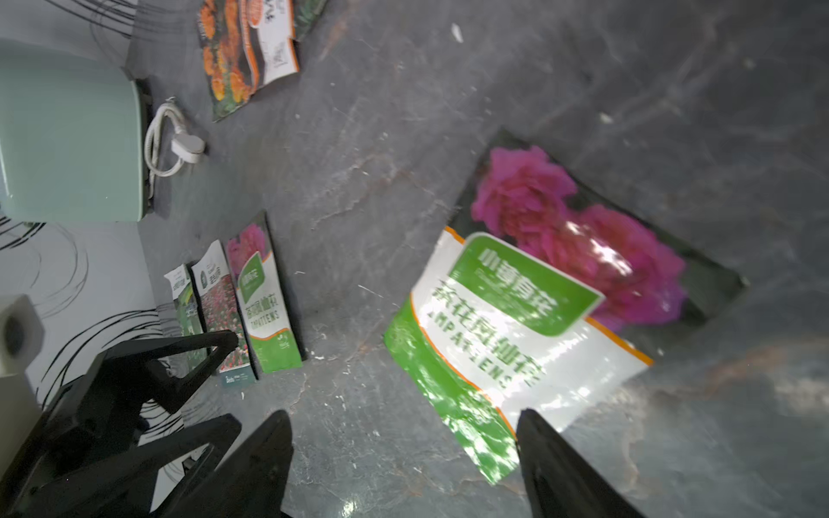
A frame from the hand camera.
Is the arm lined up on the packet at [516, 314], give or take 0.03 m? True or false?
False.

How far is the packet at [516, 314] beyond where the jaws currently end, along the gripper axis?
About 0.06 m.

